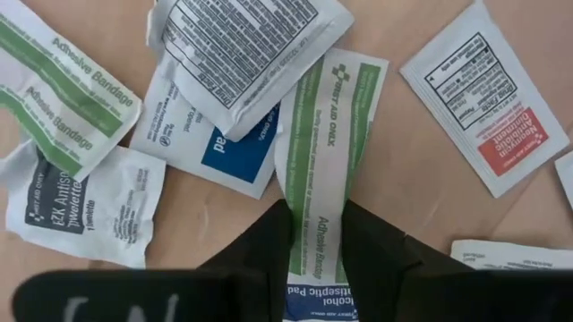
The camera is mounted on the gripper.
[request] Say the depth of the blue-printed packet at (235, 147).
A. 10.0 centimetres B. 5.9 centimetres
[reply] A.
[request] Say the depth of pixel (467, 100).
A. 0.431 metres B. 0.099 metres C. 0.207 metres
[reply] B.
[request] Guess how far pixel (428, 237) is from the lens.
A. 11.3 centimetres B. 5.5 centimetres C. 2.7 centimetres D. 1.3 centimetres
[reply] A.
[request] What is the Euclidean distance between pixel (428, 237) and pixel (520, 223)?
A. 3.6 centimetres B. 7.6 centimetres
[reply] A.
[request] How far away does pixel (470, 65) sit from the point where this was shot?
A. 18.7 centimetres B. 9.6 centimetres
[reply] B.
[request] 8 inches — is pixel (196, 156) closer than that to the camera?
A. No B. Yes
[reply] B.
